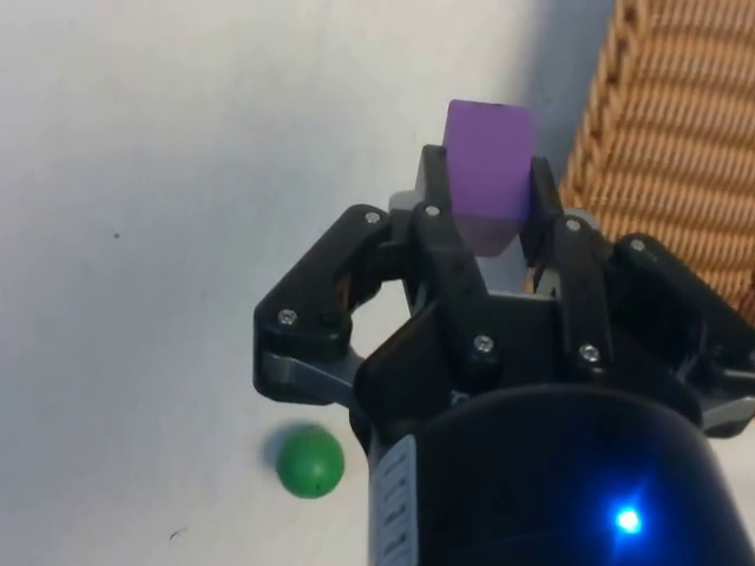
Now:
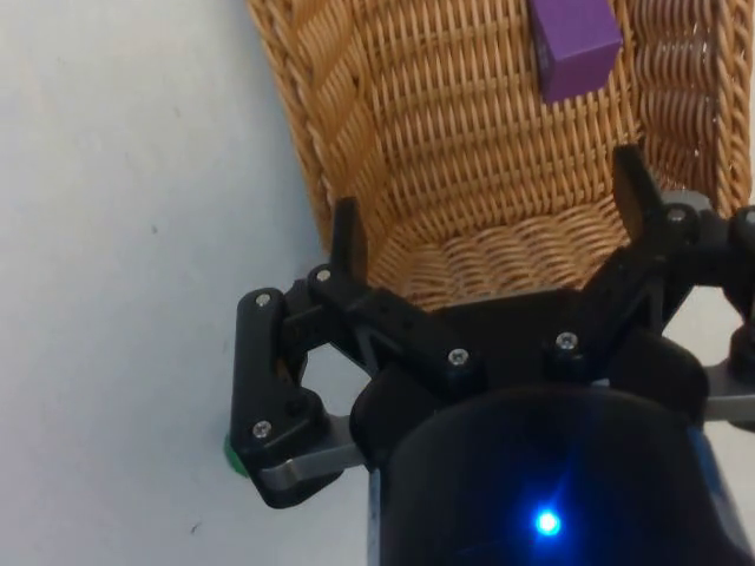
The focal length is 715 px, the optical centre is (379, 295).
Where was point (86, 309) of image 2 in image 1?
[214, 280]
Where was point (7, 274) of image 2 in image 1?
[158, 220]
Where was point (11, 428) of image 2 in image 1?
[51, 375]
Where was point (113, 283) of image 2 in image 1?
[257, 265]
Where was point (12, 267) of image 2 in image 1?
[168, 215]
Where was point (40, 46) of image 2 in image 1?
[331, 32]
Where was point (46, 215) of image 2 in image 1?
[235, 180]
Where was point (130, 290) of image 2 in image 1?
[268, 277]
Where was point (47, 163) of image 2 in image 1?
[268, 134]
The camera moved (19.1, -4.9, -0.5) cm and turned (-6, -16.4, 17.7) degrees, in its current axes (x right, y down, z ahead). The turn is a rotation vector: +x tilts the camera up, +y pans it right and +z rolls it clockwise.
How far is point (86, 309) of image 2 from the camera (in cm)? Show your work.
In image 1: (214, 280)
Lens distortion: small
With the camera's turn undone = (214, 280) rotated by (6, 16.4, -17.7) degrees = (410, 226)
Parallax in x = 410 − 86 = 324 px
Pixels from centre = 410 − 379 = 31 px
Depth = (focal length × move right − pixels from centre × move ahead) ÷ parallax = (715 × 19.1 − 31 × (-0.5)) ÷ 324 = (13656.5 − (-15.5)) ÷ 324 = 13672 ÷ 324 = 42.2 cm
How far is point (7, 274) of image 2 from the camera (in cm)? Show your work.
In image 1: (158, 220)
Lens distortion: small
With the camera's turn undone = (158, 220) rotated by (6, 16.4, -17.7) degrees = (342, 187)
Parallax in x = 342 − 7 = 335 px
Pixels from centre = 342 − 379 = -37 px
Depth = (focal length × move right − pixels from centre × move ahead) ÷ parallax = (715 × 19.1 − (-37) × (-0.5)) ÷ 335 = (13656.5 − 18.5) ÷ 335 = 13638 ÷ 335 = 40.7 cm
